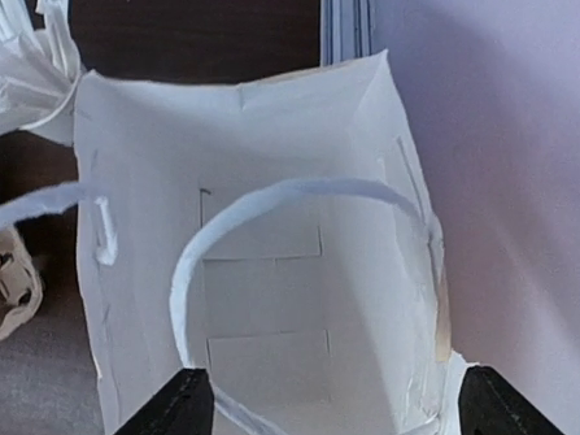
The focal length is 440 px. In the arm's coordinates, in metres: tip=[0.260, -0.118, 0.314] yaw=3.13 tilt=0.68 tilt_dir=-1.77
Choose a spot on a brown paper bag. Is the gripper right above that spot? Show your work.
Brown paper bag: at (257, 281)
Going straight down, the gripper lands at: (285, 305)
Error right in the picture ~ -0.025 m
Error up in the picture ~ 0.023 m
Picture right, in the arm's axes = (cos(yaw), sin(yaw)) = (cos(3.13), sin(3.13)) = (-1.000, 0.012)
Picture up, in the arm's axes = (-sin(yaw), cos(yaw)) = (-0.012, -1.000)
Move = error right * picture right + error up * picture up = -0.025 * (-1.000, 0.012) + 0.023 * (-0.012, -1.000) = (0.025, -0.023) m
Goal = tip + move = (0.260, -0.118) + (0.025, -0.023) = (0.285, -0.141) m
Distance to move = sqrt(0.025**2 + (-0.023)**2) = 0.034 m
Lined up (within 0.02 m)? 0.034 >= 0.02, so no
